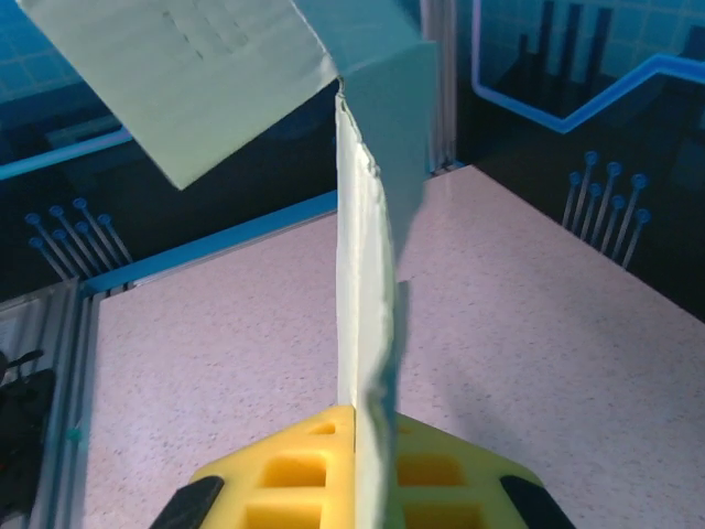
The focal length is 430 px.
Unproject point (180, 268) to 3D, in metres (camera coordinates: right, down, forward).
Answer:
(-0.303, -0.001, 0.748)

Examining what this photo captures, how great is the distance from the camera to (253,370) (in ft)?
1.782

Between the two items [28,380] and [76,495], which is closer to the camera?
[76,495]

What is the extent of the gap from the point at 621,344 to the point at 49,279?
87.4 centimetres

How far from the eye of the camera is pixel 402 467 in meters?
0.071

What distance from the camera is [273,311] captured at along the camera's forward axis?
2.023 ft

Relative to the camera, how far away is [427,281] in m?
0.615

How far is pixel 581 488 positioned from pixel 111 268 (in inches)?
30.51

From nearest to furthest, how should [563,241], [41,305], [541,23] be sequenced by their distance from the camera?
[541,23] < [563,241] < [41,305]

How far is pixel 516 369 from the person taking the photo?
486 millimetres

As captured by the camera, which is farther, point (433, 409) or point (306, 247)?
point (306, 247)

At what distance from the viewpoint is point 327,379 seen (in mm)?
518

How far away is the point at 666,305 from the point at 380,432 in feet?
1.938

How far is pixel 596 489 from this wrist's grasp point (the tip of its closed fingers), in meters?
0.398

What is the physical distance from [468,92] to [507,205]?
21.7 centimetres

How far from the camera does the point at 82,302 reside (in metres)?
0.719

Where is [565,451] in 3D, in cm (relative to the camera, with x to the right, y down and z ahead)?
(20.4, 17.6, 41.2)

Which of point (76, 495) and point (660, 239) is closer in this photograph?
point (76, 495)

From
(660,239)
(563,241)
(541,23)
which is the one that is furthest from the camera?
(563,241)

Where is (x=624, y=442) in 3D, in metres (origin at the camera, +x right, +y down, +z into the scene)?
(0.259, 0.167, 0.409)

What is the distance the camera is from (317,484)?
0.235 feet

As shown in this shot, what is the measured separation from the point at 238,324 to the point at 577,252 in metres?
0.492

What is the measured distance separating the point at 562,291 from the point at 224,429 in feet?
1.486

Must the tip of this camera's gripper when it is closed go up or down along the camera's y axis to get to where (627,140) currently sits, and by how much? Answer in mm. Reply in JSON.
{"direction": "up", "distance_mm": 186}

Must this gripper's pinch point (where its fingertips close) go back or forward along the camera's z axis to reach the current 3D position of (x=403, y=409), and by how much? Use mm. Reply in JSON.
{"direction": "forward", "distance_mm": 378}

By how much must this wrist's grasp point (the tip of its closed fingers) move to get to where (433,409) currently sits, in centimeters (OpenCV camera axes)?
(8.4, 11.7, 37.3)

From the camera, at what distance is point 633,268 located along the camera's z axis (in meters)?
0.558
